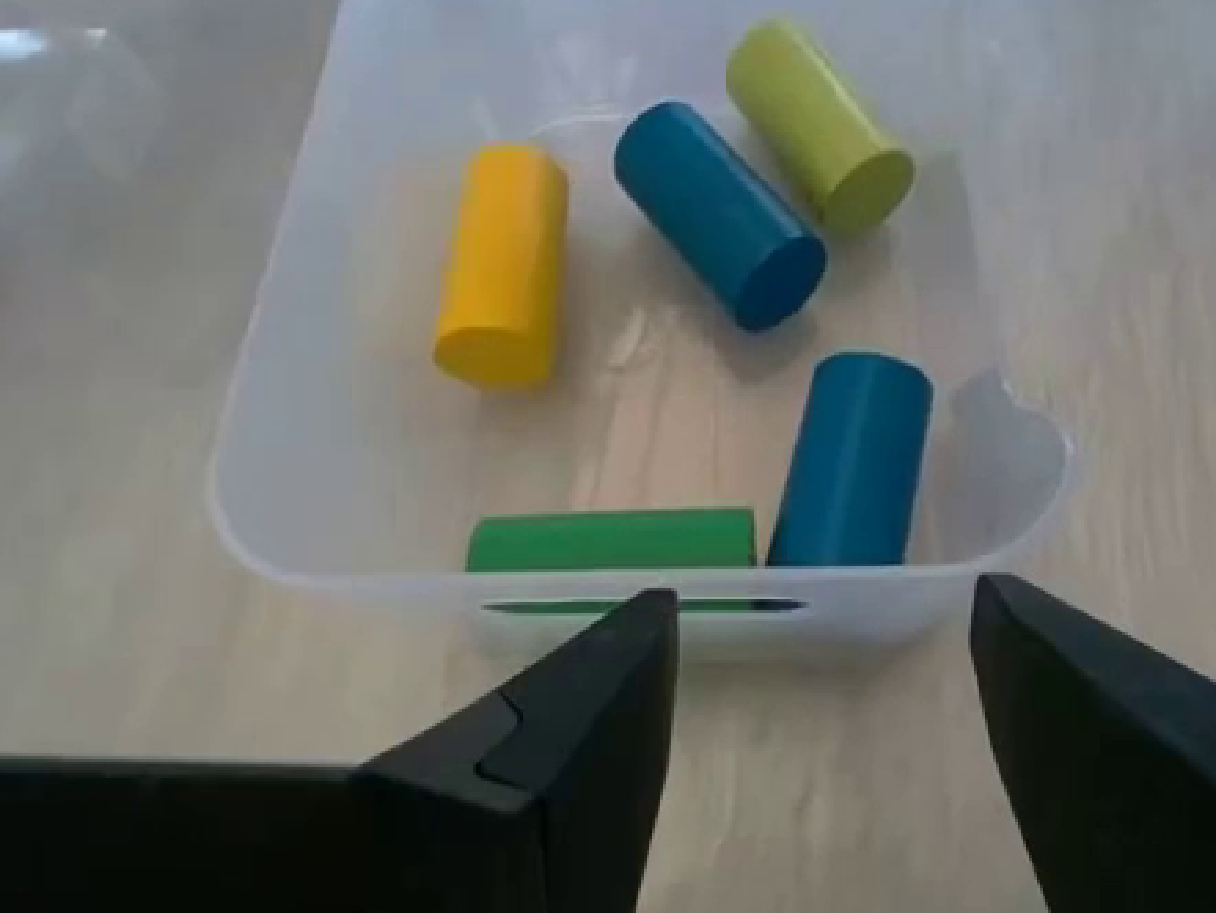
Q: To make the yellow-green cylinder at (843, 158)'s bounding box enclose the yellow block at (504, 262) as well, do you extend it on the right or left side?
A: Left.
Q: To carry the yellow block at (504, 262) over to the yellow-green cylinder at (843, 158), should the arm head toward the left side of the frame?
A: No.
